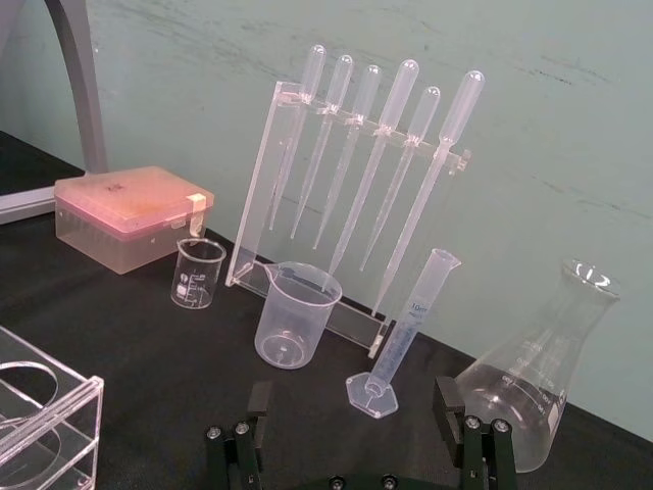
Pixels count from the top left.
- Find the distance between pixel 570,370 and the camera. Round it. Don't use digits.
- twenty-four centimetres
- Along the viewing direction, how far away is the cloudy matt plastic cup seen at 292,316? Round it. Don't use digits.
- twenty-nine centimetres
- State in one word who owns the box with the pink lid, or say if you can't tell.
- Unknown
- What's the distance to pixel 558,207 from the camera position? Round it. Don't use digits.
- fifty-six centimetres
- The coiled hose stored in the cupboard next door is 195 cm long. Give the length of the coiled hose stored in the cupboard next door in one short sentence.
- The coiled hose is 195 cm long.
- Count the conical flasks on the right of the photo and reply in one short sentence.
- There is one conical flask.
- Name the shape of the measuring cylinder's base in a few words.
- A flat hexagon
